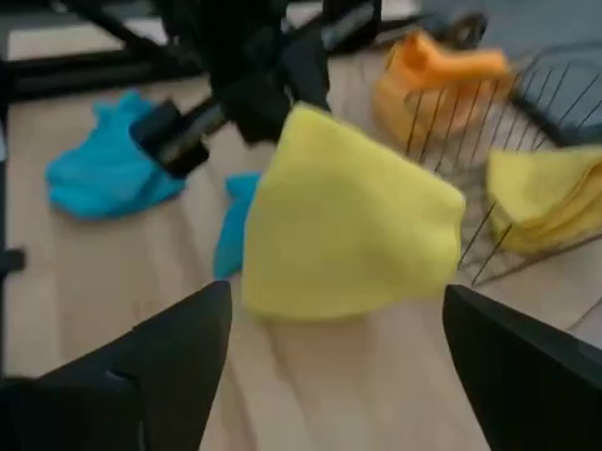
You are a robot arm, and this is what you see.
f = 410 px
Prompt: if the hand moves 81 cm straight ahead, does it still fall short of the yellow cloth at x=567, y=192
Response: nope

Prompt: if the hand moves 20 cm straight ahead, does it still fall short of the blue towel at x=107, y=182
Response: yep

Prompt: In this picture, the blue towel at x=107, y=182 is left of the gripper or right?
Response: left

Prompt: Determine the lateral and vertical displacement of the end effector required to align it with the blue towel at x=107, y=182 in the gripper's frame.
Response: left by 22.6 cm; down by 5.3 cm

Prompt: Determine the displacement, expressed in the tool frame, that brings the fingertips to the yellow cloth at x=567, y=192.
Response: right by 27.9 cm; down by 6.4 cm; forward by 33.4 cm

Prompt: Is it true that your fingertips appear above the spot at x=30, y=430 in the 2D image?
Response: yep

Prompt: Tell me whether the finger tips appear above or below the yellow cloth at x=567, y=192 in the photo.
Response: below

